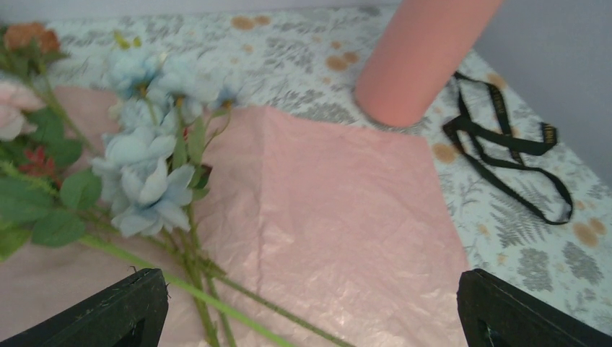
<question>Would pushing the fuzzy green stem at (88, 240) toward the gripper mean moving it rightward in the camera's view?
[A] no [B] yes</question>
<answer>[B] yes</answer>
<question>From the camera's view, would pushing the fuzzy green stem at (88, 240) on its right side make it slide toward the salmon-pink vase at (436, 27)?
[A] yes [B] no</question>
<answer>[B] no</answer>
<question>If the photo were read like a map with north at the top, which of the salmon-pink vase at (436, 27) or the fuzzy green stem at (88, 240) would be further north?
[A] the salmon-pink vase [B] the fuzzy green stem</question>
<answer>[A] the salmon-pink vase</answer>
